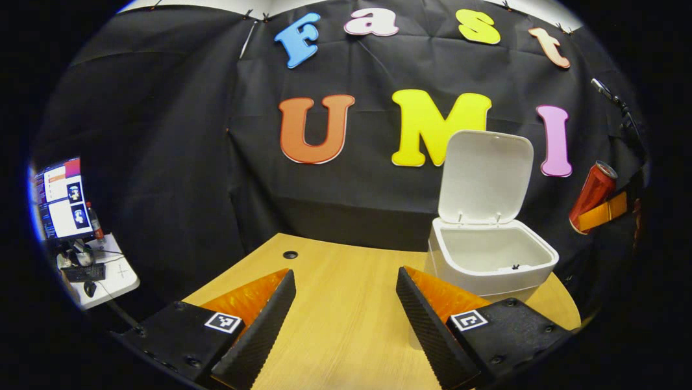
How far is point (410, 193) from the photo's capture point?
71.6 cm

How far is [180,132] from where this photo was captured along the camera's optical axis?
584 mm

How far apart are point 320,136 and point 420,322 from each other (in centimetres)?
73.2

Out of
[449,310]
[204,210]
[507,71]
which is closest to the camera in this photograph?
[449,310]

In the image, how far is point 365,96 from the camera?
2.141ft

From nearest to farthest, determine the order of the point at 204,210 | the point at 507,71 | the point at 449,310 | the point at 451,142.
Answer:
the point at 449,310 → the point at 451,142 → the point at 507,71 → the point at 204,210

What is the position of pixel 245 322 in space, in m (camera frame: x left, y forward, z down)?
(0.047, 0.072, 0.068)

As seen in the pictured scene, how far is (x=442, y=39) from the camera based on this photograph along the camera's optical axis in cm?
50.2

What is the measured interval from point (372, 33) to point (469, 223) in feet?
2.641

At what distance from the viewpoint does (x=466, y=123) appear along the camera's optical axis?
59.1 centimetres

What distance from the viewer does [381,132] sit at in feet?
2.223

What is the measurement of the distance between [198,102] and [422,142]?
896mm

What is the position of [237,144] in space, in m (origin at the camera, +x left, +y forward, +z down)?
(0.484, 0.809, -0.247)

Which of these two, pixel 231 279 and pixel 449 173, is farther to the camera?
pixel 231 279

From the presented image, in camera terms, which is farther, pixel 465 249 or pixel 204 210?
pixel 204 210

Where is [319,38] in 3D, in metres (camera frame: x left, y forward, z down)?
(0.117, 0.608, -0.714)

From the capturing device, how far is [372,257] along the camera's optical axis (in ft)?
2.361

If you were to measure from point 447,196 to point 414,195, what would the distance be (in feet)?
1.220

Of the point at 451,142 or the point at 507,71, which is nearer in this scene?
the point at 451,142

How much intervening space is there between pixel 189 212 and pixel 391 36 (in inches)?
44.32

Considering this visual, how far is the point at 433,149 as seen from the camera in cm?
65.4

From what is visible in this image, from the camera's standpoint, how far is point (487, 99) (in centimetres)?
53.7

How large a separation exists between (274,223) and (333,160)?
431 mm
